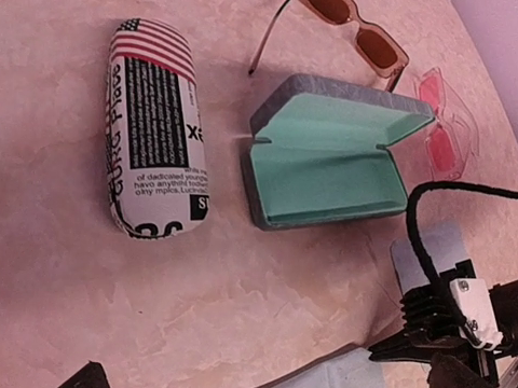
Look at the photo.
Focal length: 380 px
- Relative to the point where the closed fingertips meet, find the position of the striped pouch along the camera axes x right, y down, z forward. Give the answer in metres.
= -0.069, -0.083, 0.125
